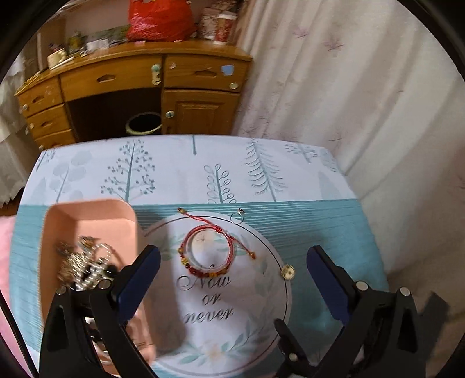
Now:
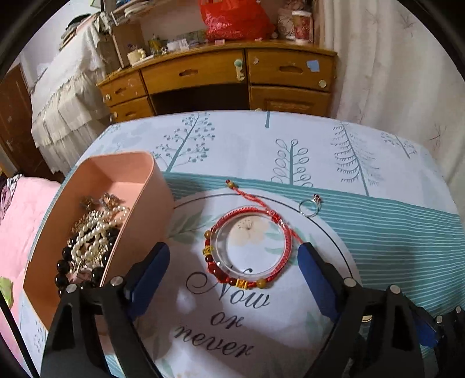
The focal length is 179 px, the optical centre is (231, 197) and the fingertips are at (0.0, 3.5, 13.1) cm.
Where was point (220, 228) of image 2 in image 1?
[186, 244]
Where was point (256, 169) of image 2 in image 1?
[195, 195]
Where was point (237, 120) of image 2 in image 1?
[169, 148]
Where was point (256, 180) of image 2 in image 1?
[197, 204]
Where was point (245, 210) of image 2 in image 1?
[197, 228]
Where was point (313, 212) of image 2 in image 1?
[240, 220]
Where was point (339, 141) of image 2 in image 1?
[251, 160]
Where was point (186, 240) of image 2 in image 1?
[165, 257]
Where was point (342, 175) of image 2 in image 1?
[256, 189]
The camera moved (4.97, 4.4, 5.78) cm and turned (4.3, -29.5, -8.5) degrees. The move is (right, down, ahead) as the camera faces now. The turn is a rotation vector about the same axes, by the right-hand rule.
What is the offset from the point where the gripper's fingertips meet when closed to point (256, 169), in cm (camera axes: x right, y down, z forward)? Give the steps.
Same point in image 1: (195, 195)
Lens distortion: small
Without the rotation = (195, 195) rotated by (-4.3, 29.5, 8.5) degrees = (289, 211)
Parallax in y = 211 − 169 = 42 px
Pixels from centre = 211 − 197 = 14 px
Depth = (focal length × move down − pixels from centre × move ahead) / parallax = (179 × 4.4 − 14 × 5.78) / 42 = (787.6 − 80.92) / 42 = 706.68 / 42 = 16.8 cm
Right of the camera = (x − centre x) × depth / focal length = (256 − 231) × 16.8 / 179 = 2.3 cm
Down from the camera = (y − centre y) × depth / focal length = (169 − 197) × 16.8 / 179 = -2.6 cm
Offset = (right, down, depth) − fingertips = (2.3, -2.6, 16.8) − (0.0, 3.5, 13.1) = (2.3, -6.1, 3.7) cm
Between the fingers? no
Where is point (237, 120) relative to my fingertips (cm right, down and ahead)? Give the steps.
Same point in image 1: (169, 148)
Lens distortion: small
Without the rotation = (169, 148) rotated by (-4.3, 29.5, 8.5) degrees = (270, 162)
Parallax in y = 162 − 120 = 42 px
Pixels from centre = 162 − 197 = -35 px
Depth = (focal length × move down − pixels from centre × move ahead) / parallax = (179 × 4.4 − (-35) × 5.78) / 42 = (787.6 − (-202.3)) / 42 = 989.9 / 42 = 23.6 cm
Right of the camera ≈ 0.9 cm
Down from the camera ≈ -10.8 cm
Offset = (right, down, depth) − fingertips = (0.9, -10.8, 23.6) − (0.0, 3.5, 13.1) = (0.9, -14.3, 10.5) cm
Between the fingers? no
